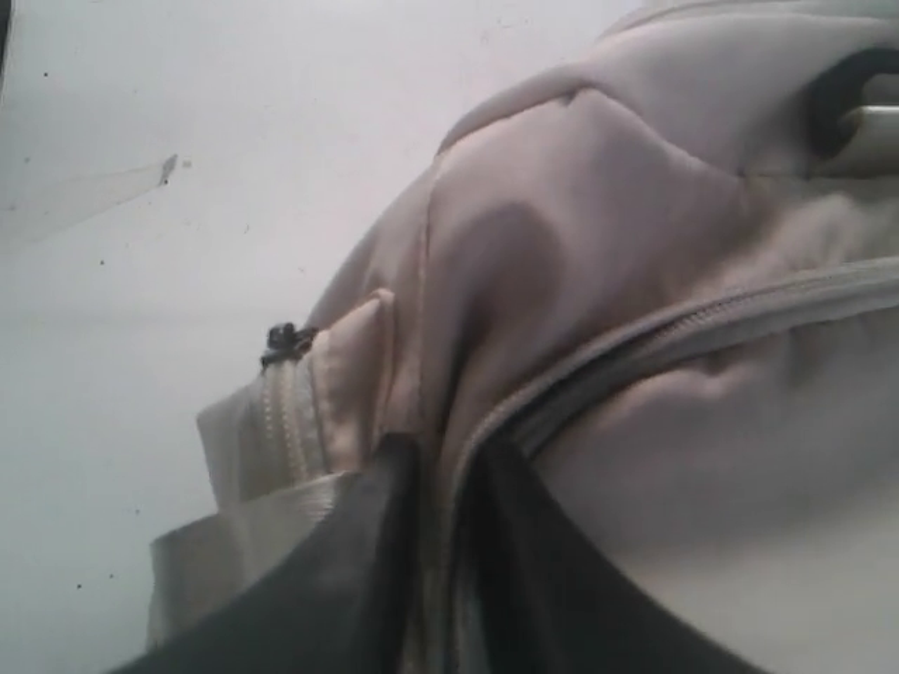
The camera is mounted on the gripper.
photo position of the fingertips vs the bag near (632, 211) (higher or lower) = lower
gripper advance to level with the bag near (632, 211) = 32 millimeters
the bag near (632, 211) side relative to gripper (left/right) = right
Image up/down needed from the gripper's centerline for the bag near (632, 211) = up
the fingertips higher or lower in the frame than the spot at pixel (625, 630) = higher
